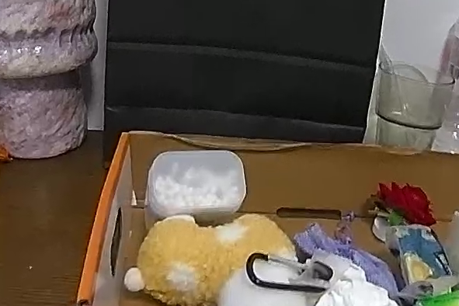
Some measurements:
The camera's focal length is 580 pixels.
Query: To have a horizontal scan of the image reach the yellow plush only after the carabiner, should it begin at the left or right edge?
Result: right
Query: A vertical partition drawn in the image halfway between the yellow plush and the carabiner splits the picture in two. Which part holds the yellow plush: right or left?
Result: left
